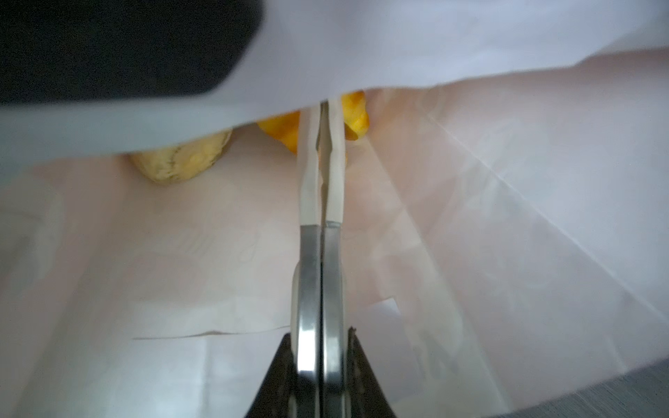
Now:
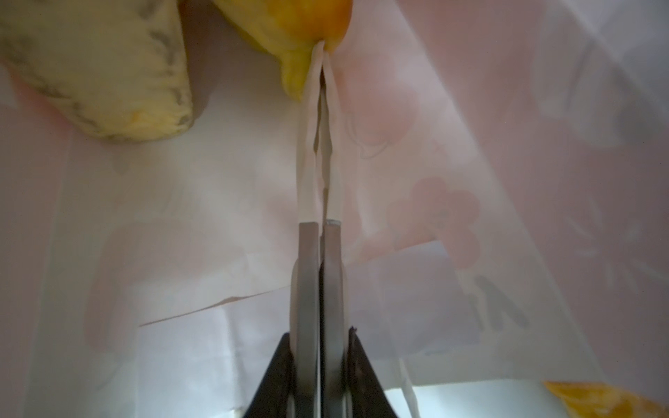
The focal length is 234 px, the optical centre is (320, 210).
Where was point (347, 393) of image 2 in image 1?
on the gripper
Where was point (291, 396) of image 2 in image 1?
on the gripper
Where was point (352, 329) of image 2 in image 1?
on the gripper
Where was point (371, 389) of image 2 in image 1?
on the gripper
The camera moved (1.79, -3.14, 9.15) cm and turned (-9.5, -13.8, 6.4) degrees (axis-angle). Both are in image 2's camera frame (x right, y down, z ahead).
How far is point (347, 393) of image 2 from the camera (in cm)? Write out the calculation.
Match in image 1: it moves with the camera, so can't triangulate
Estimated depth ≈ 7.1 cm
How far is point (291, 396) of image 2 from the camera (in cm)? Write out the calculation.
Match in image 1: it moves with the camera, so can't triangulate
Estimated depth ≈ 6.2 cm
